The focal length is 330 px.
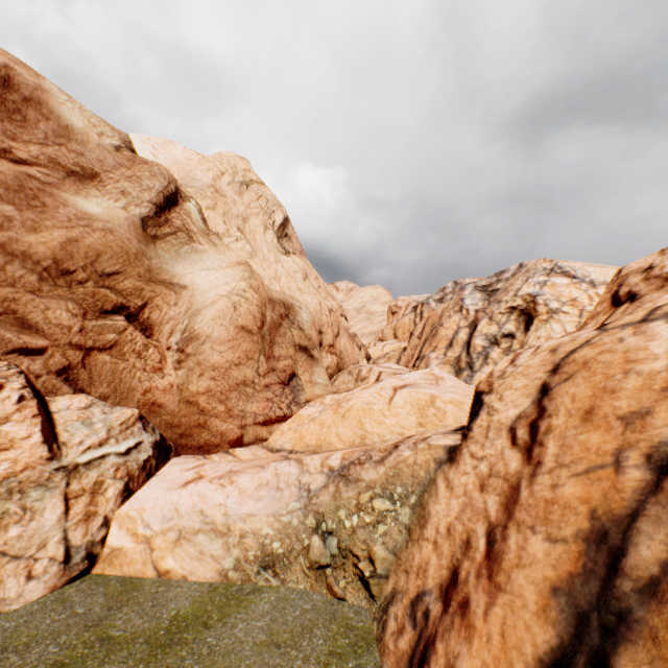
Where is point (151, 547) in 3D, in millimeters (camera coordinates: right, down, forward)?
(-4205, 4928, 7711)

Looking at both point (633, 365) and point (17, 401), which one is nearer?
point (633, 365)

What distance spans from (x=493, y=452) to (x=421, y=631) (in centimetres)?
301

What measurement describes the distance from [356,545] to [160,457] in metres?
6.63

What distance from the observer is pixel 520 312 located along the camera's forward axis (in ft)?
73.3

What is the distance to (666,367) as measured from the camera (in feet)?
13.6

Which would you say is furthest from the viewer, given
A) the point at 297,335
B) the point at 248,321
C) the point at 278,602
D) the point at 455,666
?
the point at 297,335

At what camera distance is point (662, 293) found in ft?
21.5

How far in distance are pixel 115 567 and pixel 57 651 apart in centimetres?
222

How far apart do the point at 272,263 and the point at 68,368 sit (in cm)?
1130

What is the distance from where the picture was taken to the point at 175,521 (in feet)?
26.3

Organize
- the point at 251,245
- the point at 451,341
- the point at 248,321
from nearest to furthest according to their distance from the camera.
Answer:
the point at 248,321
the point at 251,245
the point at 451,341

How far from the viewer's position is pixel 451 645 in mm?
4320

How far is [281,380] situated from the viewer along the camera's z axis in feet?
42.5

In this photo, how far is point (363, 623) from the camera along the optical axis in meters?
6.39

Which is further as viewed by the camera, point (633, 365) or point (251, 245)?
point (251, 245)

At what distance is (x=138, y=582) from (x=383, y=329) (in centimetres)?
4647

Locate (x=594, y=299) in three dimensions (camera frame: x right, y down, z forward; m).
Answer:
(15.45, -2.07, 19.81)

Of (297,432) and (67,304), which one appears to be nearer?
(67,304)

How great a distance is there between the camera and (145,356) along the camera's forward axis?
33.7 feet

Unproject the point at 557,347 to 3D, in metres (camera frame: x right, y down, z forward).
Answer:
(4.48, 0.26, 6.68)

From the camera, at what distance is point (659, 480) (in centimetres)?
320

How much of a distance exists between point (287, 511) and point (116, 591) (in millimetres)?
3738
